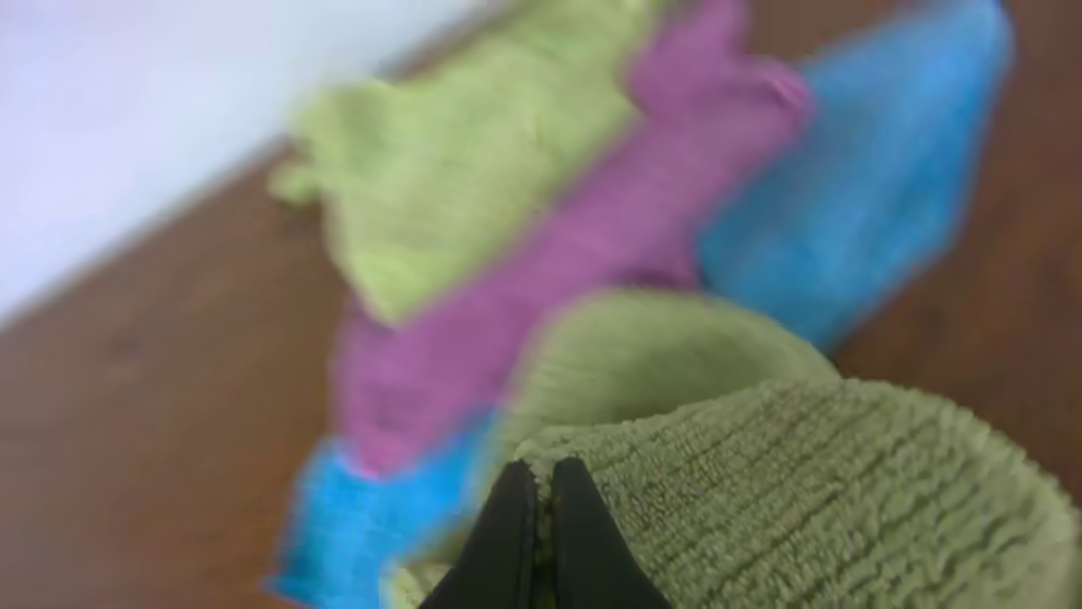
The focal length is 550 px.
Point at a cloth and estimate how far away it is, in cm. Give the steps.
Location: (836, 227)
Edge pixels: (812, 121), (962, 212)
Apparent size = sqrt((962 - 812)^2 + (212 - 121)^2) = 175 px
Real size: about 6.4 cm
Depth = focal length * real size / apparent size = 550 * 6.4 / 175 = 20.1 cm
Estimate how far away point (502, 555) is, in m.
0.06
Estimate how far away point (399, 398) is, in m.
0.20
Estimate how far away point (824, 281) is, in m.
0.18
